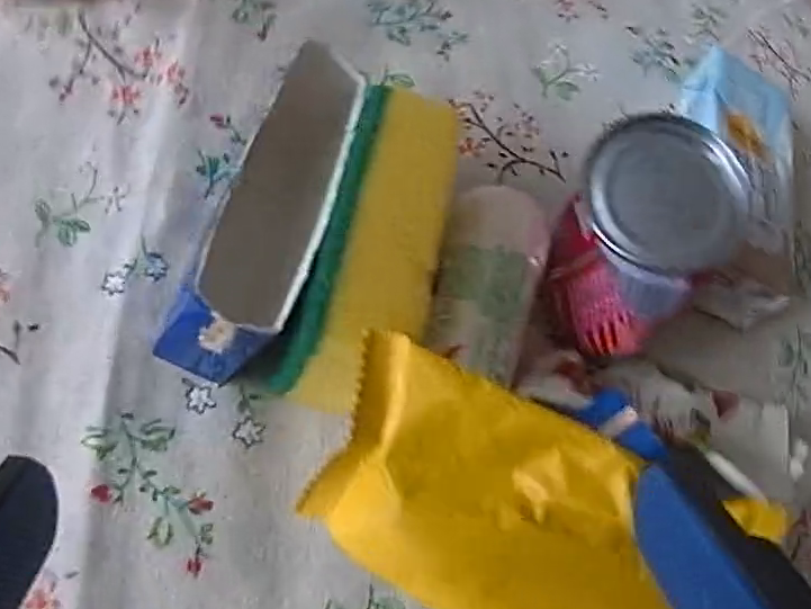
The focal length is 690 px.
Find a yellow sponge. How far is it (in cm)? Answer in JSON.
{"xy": [396, 231], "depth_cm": 17.9}
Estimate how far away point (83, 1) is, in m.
0.263
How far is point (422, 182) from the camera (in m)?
0.187
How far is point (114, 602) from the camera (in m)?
0.175
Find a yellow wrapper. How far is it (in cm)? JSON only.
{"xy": [489, 505], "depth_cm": 15.2}
